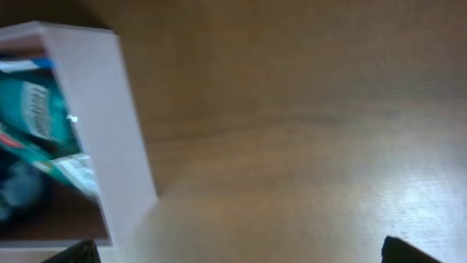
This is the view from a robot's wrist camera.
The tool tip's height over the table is 20.6 centimetres.
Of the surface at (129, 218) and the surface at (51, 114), the surface at (129, 218) is higher.
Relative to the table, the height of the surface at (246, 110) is 0.0 centimetres.
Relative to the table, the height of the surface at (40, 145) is 2.4 centimetres.
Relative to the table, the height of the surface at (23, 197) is 4.6 centimetres.
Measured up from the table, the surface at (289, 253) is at 0.0 centimetres.
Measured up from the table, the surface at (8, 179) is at 5.8 centimetres.
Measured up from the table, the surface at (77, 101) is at 8.3 centimetres.
